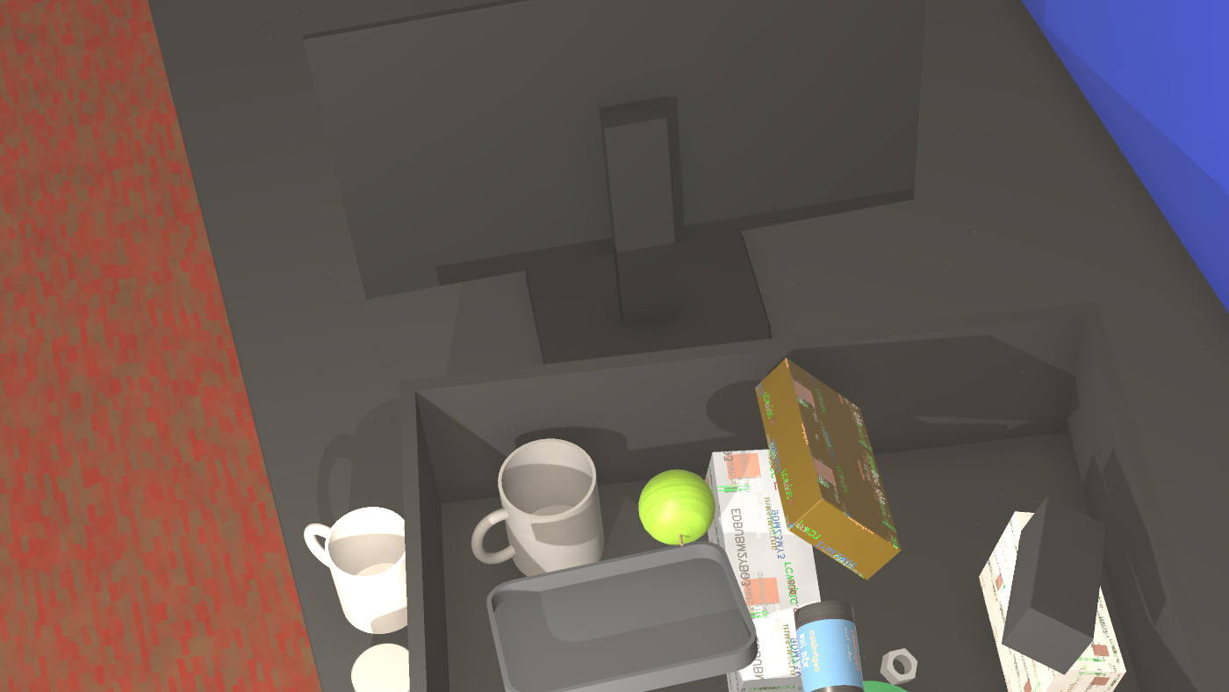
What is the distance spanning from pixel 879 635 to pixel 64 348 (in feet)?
5.468

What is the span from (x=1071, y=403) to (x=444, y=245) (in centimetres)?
58.5

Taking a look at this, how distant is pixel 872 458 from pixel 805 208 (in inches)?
12.57

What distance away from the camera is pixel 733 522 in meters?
1.735

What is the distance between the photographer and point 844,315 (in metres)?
2.035

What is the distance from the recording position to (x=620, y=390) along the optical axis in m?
1.819

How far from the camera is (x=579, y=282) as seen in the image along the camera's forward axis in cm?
207.2

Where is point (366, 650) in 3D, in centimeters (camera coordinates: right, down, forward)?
(-20.7, 25.4, 175.9)

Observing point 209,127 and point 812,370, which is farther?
point 209,127

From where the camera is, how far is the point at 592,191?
191.8 centimetres

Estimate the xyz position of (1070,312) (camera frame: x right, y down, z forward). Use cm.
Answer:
(38.9, -2.9, 180.0)

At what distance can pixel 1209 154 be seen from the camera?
6.403ft

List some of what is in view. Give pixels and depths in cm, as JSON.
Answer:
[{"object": "tray", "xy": [623, 623], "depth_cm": 166.9}, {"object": "nut", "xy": [906, 662], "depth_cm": 175.1}]

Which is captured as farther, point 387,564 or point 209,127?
point 209,127

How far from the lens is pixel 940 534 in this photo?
73.45 inches

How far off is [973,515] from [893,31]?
0.433 meters

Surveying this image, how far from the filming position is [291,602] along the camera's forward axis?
2.783 m
